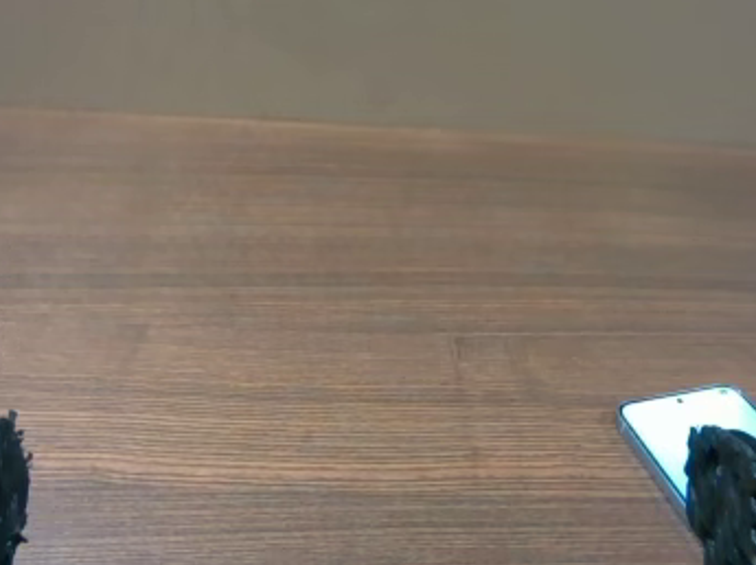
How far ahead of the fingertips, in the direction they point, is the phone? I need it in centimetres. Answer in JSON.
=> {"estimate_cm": 18.7}
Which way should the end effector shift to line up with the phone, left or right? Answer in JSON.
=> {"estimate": "right"}
